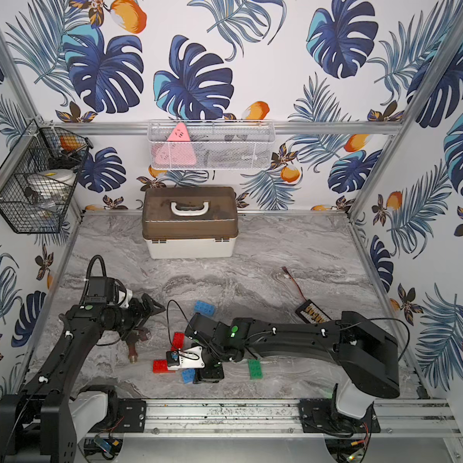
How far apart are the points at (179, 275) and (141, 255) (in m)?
0.177
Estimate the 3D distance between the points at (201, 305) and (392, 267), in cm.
69.0
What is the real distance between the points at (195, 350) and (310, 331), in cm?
32.5
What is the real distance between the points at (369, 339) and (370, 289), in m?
0.599
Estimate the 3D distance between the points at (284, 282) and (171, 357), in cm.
51.5
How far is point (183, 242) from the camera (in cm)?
96.6
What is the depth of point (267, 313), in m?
0.945
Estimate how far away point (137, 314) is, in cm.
74.1
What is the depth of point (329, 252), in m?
1.112
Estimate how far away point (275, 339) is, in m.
0.540
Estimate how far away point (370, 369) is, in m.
0.440
